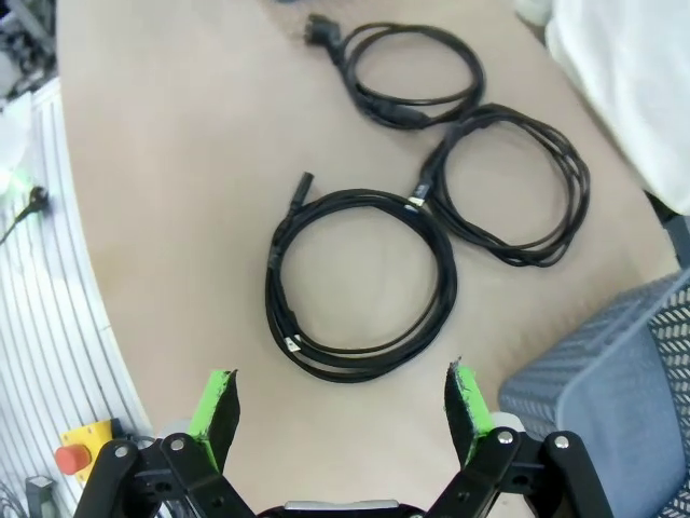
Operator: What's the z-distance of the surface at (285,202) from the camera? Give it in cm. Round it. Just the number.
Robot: 36
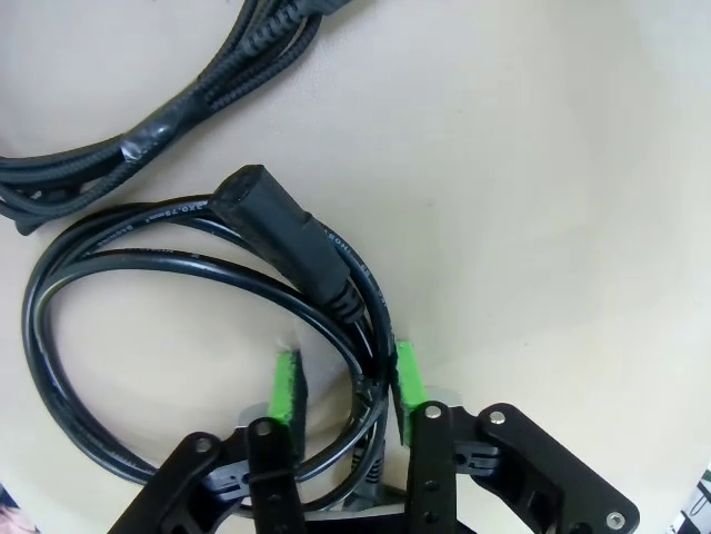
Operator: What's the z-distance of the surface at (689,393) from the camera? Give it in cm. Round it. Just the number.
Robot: 20
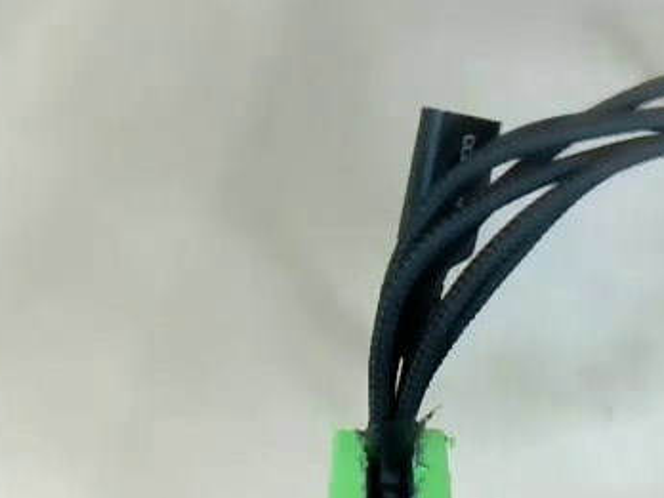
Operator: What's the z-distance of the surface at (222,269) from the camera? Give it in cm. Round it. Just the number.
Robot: 25
